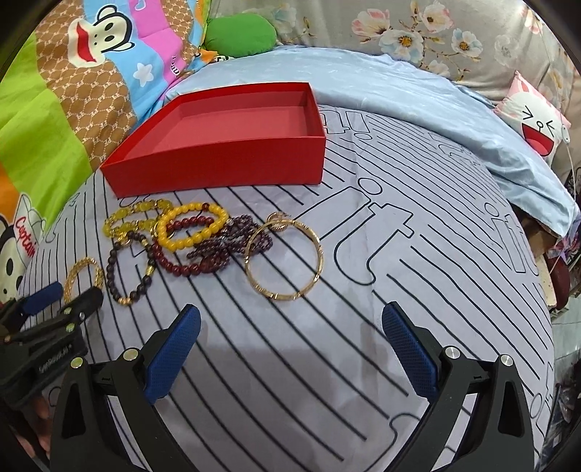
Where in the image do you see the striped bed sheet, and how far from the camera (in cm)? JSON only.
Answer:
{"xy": [363, 291], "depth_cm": 14.5}

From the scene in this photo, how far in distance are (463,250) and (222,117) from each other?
38.4 cm

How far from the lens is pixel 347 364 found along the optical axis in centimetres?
11.7

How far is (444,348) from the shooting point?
6.6cm

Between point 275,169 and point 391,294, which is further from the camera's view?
point 275,169

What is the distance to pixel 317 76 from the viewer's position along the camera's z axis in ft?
1.315

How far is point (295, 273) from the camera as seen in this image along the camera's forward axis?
0.155 meters

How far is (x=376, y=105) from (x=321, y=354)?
401 millimetres

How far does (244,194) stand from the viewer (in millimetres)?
201

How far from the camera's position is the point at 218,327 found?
13.1cm

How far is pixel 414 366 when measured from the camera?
0.072 meters

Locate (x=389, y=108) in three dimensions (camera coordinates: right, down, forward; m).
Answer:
(0.179, -0.246, 0.327)

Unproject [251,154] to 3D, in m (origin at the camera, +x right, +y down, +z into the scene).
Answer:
(-0.034, -0.075, 0.177)

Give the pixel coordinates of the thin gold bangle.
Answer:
(285,258)

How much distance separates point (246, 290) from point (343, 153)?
0.194 m

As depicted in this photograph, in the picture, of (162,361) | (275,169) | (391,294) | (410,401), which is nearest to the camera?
(162,361)

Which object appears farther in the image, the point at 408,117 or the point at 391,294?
the point at 408,117

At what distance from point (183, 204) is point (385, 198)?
0.194 metres

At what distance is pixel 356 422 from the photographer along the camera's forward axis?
0.310 feet
